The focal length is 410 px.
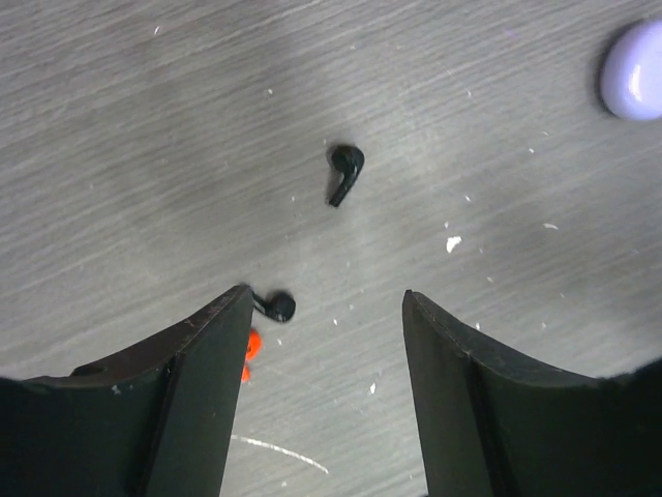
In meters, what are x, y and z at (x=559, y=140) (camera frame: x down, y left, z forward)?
(-0.062, -0.129, 0.228)

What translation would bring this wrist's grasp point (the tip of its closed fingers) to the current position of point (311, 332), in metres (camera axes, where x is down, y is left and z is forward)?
(0.032, 0.009, 0.090)

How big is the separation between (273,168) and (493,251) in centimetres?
14.0

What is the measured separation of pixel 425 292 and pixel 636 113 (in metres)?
0.15

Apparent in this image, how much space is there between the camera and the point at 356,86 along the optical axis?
7.81 inches

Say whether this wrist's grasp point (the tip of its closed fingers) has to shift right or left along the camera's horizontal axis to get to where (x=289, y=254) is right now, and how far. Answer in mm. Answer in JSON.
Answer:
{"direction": "left", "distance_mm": 21}

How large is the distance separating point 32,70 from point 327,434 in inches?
9.99

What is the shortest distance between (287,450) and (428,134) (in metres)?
0.22

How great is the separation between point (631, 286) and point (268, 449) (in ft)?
0.88

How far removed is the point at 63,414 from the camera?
49mm

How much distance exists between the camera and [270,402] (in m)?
0.25

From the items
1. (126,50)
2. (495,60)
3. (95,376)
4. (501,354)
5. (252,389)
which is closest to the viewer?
(95,376)

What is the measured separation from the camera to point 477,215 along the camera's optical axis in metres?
0.23

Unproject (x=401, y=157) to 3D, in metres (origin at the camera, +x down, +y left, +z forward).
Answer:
(-0.049, -0.037, 0.215)

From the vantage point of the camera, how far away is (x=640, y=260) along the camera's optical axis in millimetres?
268

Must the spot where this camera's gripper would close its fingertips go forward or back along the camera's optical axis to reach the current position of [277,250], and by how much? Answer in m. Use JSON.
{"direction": "forward", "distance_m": 0.069}

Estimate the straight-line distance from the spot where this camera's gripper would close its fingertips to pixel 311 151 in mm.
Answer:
87

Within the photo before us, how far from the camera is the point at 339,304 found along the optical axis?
0.24 m

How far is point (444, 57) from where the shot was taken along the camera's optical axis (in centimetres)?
20.1

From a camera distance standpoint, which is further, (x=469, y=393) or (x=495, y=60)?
(x=495, y=60)

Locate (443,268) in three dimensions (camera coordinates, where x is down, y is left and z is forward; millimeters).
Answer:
(11, -67, 242)

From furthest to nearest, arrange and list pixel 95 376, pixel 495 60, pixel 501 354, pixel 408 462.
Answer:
pixel 408 462, pixel 495 60, pixel 501 354, pixel 95 376

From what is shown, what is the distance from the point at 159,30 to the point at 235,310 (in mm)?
132

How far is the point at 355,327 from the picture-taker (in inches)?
9.61

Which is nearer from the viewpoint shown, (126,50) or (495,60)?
(126,50)

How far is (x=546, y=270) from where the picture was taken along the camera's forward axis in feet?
0.84
